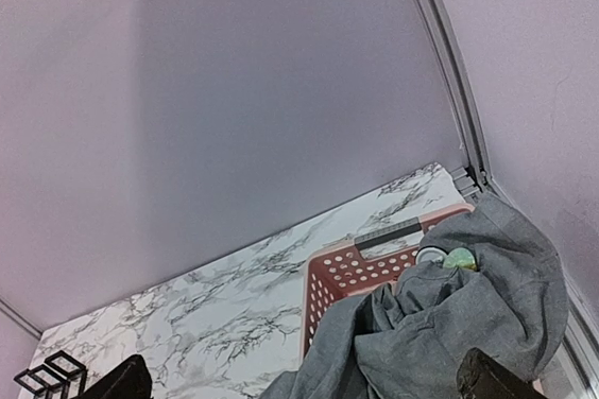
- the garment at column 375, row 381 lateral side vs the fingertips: Right
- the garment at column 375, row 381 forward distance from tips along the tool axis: 0.126 metres
